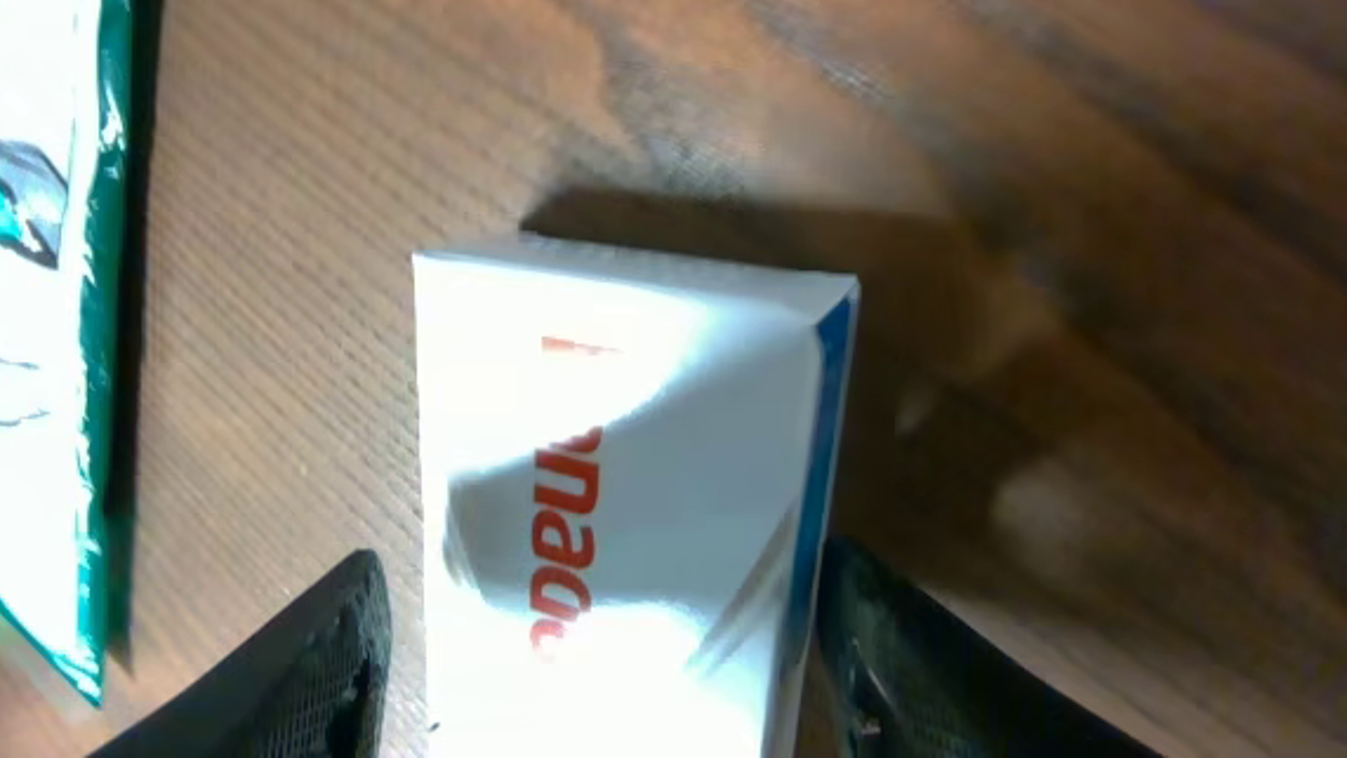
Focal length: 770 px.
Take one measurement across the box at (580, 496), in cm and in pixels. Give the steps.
Real span ≈ 5.0 cm
Endpoints: (423, 495), (830, 498)
Span in pixels = √((830 − 423)² + (498 − 495)²) = 407 px
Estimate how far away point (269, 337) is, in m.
0.148
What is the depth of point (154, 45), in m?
0.142
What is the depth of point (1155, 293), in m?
0.078
